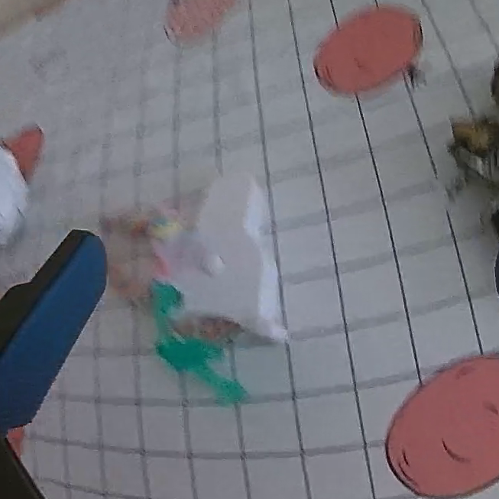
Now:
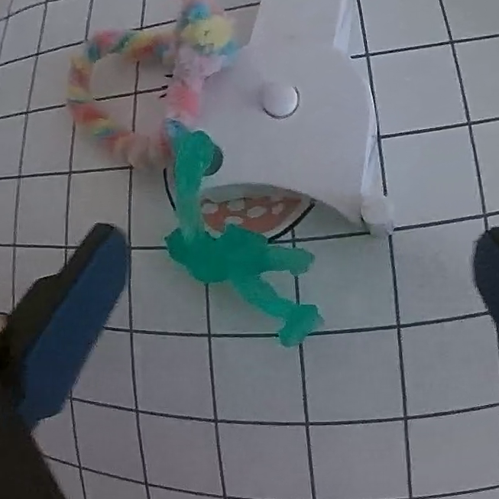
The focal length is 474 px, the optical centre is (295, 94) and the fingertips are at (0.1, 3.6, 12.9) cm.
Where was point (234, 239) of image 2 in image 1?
[192, 344]
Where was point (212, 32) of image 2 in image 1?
[167, 232]
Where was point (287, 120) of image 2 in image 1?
[217, 277]
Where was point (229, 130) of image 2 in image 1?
[186, 282]
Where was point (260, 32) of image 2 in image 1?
[203, 222]
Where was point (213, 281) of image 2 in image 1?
[182, 369]
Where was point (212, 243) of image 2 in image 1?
[179, 345]
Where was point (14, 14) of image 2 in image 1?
[48, 196]
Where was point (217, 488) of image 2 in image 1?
out of view
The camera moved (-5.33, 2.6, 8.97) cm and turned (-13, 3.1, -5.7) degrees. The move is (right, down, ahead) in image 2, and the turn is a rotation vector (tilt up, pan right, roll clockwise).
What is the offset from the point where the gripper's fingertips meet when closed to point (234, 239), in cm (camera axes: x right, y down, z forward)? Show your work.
Same point in image 1: (192, 344)
Lens distortion: too large to triangulate
Estimated depth ≈ 13.2 cm
Right of the camera ≈ -1.8 cm
Down from the camera ≈ 4.2 cm
Offset = (right, down, depth) − fingertips = (-1.8, 4.2, 13.2) − (0.1, 3.6, 12.9) = (-1.9, 0.6, 0.3) cm
If I closed now, would that point be between the fingertips? yes
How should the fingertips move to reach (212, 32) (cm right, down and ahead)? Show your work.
Same point in image 1: (167, 232)
Lens distortion: too large to triangulate
Estimated depth ≈ 12.5 cm
Right of the camera = (x − centre x) × depth ÷ focal length = (212 − 295) × 12.5 ÷ 474 = -2.2 cm
Down from the camera = (y − centre y) × depth ÷ focal length = (32 − 94) × 12.5 ÷ 474 = -1.6 cm
Offset = (right, down, depth) − fingertips = (-2.2, -1.6, 12.5) − (0.1, 3.6, 12.9) = (-2.3, -5.2, -0.4) cm
If I closed now, would that point be between the fingertips? no
